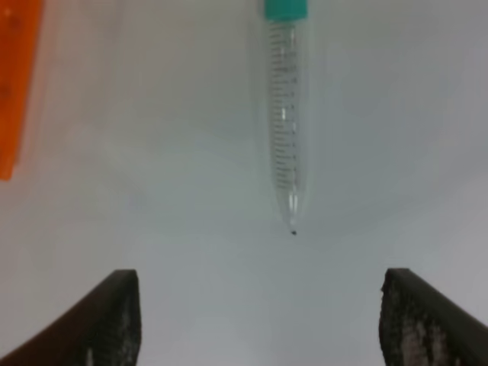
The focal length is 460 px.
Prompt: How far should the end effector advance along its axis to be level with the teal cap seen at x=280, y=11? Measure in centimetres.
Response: 15.8 centimetres

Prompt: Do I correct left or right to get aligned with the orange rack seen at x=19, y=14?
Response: left

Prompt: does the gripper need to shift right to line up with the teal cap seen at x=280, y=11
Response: yes

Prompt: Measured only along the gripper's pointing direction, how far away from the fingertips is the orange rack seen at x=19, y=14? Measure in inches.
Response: 5.7 inches

